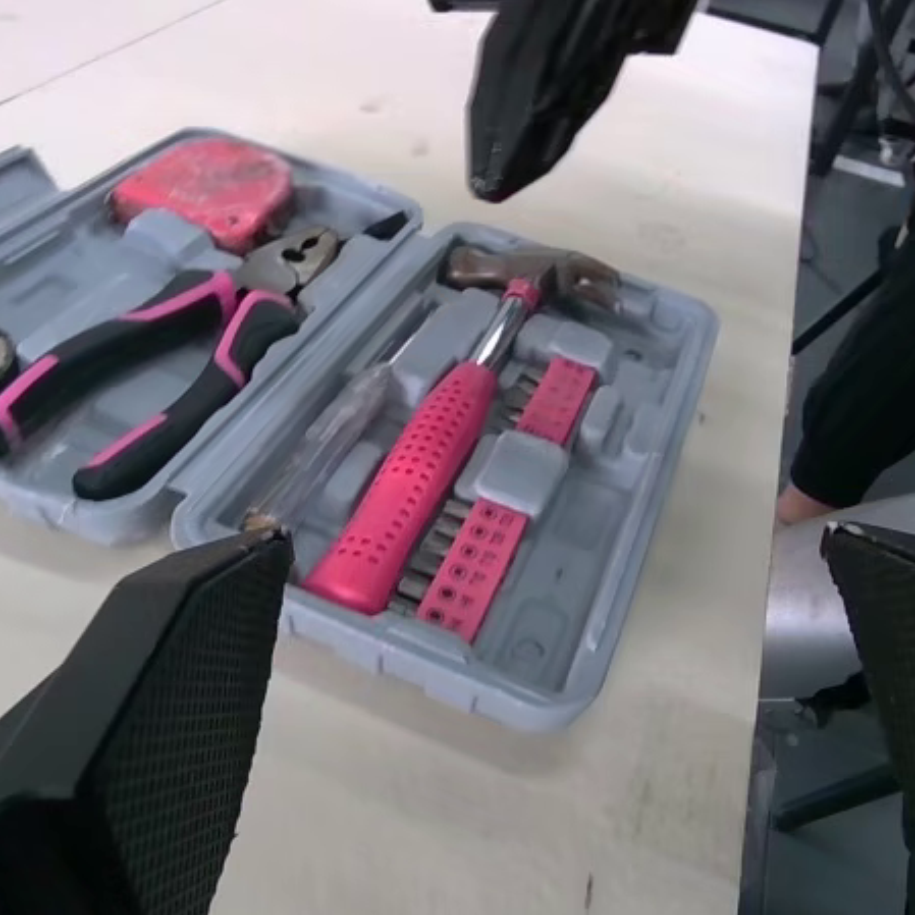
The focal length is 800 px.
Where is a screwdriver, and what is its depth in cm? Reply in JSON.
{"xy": [359, 575], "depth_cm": 20.5}
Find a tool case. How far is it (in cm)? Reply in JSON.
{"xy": [49, 270], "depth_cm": 28.3}
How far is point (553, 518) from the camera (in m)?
0.24
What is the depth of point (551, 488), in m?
0.24
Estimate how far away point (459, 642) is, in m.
0.20
